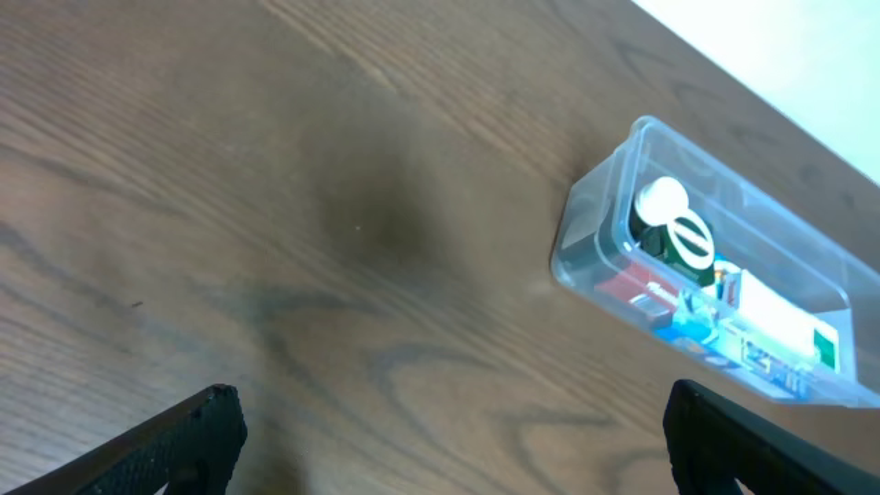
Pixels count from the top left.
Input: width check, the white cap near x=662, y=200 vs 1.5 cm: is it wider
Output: Yes
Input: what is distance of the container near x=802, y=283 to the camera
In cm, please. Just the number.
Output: 45.8
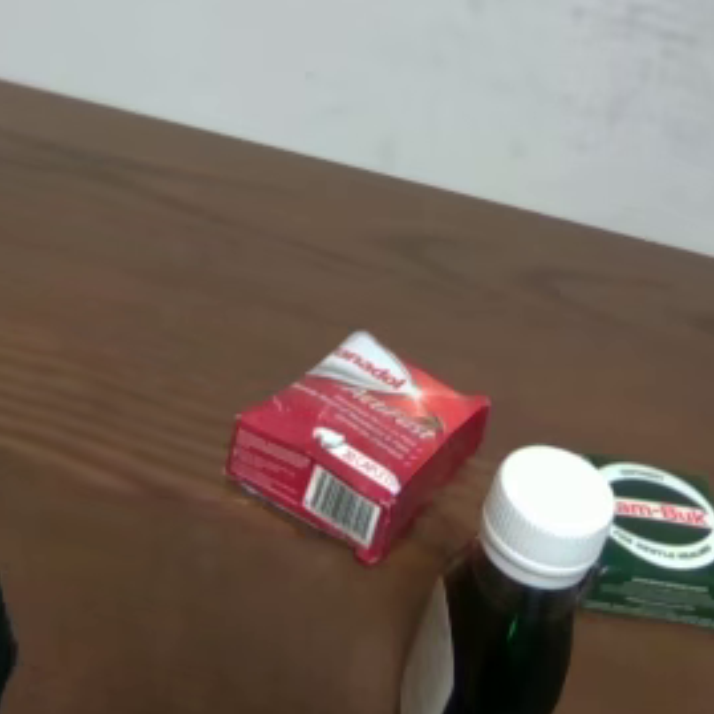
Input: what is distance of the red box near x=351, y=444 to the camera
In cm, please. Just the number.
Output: 31.8
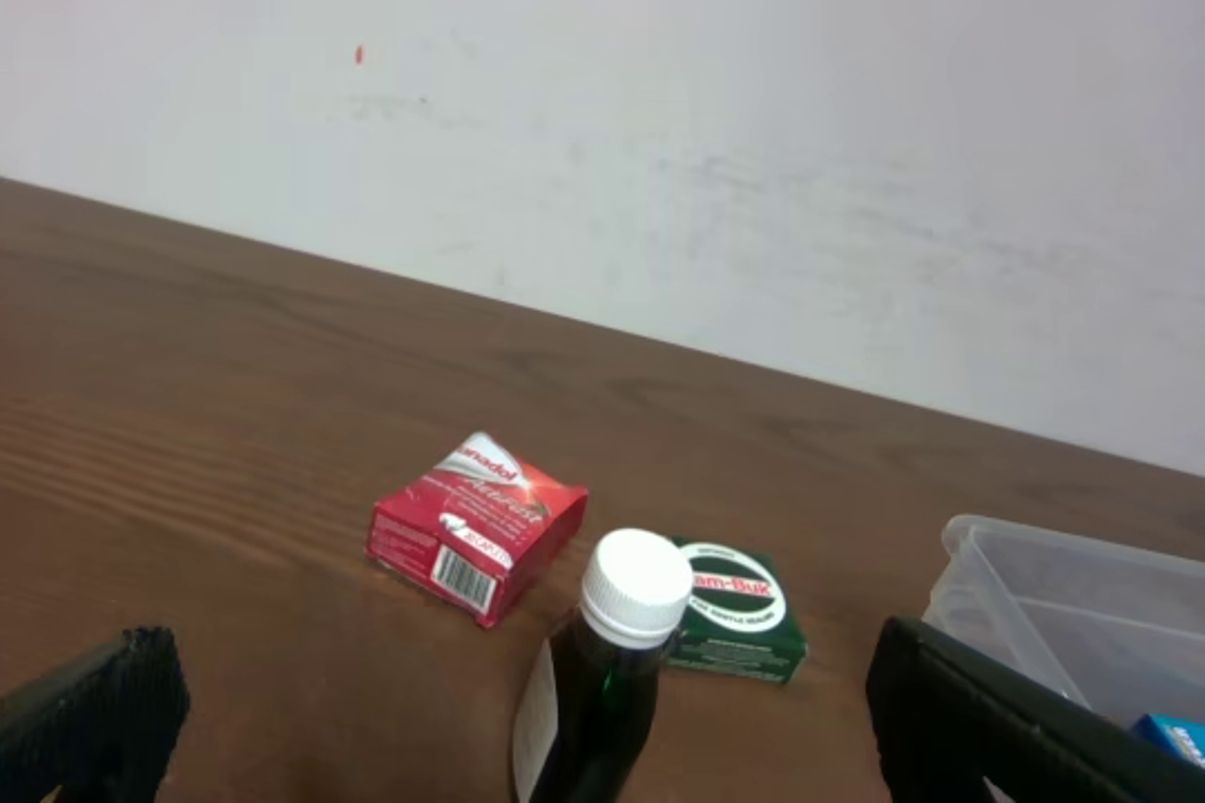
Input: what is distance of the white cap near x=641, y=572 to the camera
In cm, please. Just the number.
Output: 20.4
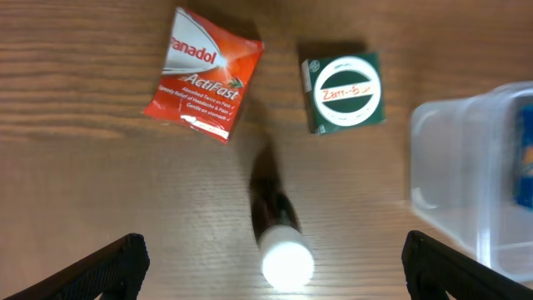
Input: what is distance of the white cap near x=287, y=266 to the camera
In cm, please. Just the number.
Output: 15.0
